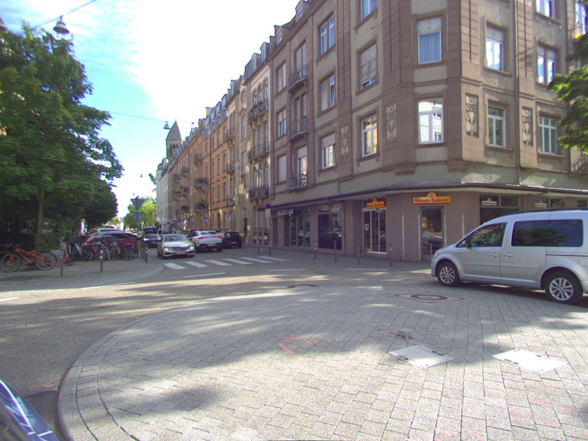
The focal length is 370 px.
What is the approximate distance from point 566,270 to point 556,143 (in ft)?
51.0

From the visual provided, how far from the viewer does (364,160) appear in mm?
18965

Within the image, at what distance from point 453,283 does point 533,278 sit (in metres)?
2.02

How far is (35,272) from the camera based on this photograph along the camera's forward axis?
44.7 feet

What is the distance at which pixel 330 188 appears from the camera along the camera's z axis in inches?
870

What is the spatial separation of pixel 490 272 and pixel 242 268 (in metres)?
9.13

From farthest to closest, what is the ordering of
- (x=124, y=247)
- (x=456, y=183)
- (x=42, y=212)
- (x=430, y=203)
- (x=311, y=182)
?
(x=311, y=182)
(x=124, y=247)
(x=42, y=212)
(x=430, y=203)
(x=456, y=183)

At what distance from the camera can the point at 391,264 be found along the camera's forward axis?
14.2m

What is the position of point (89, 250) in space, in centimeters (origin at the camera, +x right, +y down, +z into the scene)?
(-1094, 154, 2001)

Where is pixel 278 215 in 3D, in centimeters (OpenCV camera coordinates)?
(-123, -34, 2887)

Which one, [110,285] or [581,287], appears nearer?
[581,287]

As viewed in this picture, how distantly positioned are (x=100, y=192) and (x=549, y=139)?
2187 cm

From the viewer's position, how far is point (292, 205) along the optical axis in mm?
24396

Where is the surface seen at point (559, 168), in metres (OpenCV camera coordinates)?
(13.80, -2.64, 18.62)

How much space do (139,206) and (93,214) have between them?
212ft

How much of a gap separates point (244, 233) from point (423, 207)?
24.4m

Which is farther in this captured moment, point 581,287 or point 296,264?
point 296,264

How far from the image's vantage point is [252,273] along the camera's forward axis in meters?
12.7

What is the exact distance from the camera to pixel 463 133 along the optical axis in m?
15.4

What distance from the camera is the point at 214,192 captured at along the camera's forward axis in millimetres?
48555

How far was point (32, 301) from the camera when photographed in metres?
7.95

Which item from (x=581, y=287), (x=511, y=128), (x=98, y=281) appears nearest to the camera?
(x=581, y=287)

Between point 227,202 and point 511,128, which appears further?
point 227,202
